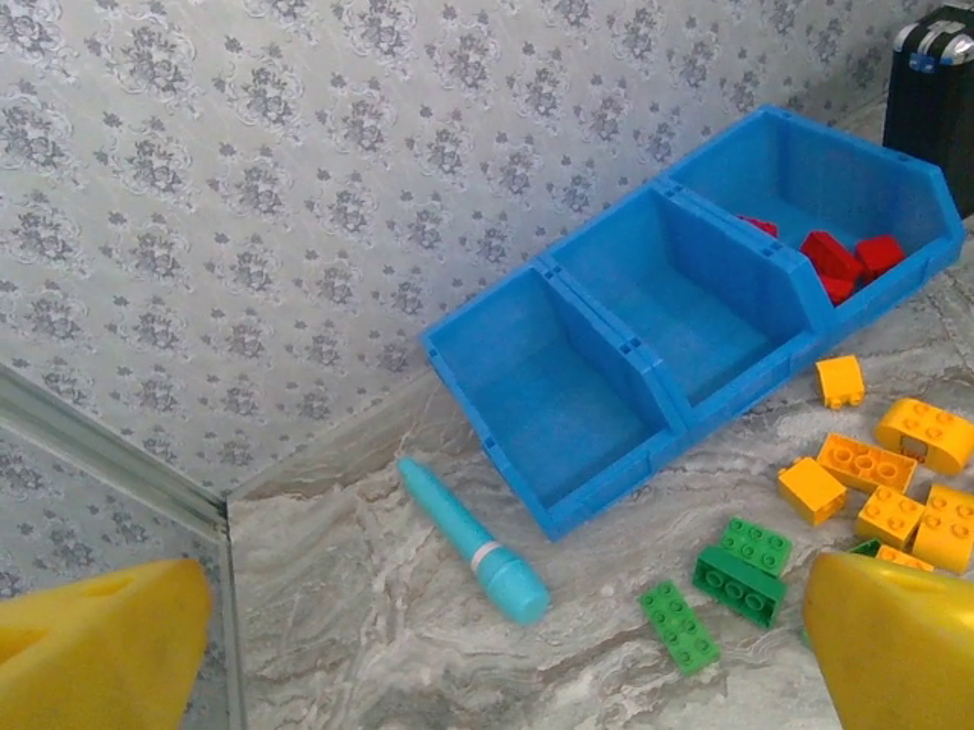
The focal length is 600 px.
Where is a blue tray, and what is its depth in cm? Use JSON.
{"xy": [667, 315], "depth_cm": 66.2}
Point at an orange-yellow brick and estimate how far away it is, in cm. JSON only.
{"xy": [816, 495], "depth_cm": 46.3}
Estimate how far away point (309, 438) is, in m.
0.77
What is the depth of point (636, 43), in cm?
61.0
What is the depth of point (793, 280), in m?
0.50
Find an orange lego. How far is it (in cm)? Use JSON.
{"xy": [935, 437], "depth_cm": 44.8}
